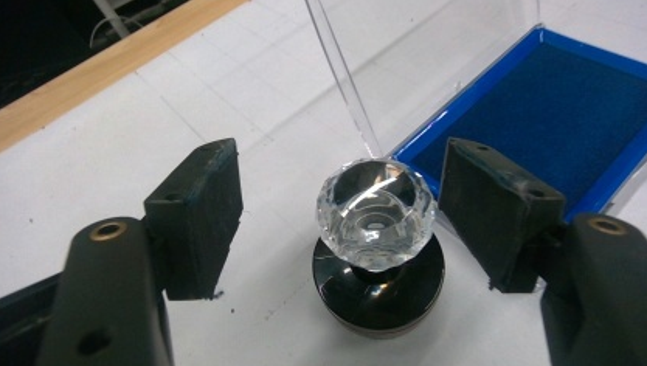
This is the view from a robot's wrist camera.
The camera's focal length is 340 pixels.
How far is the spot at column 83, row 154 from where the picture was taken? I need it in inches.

9.1 inches

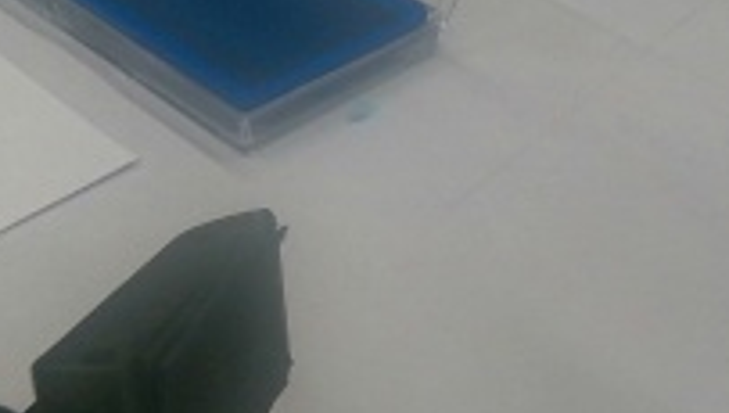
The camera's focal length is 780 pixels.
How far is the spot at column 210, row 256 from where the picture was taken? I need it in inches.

3.4 inches

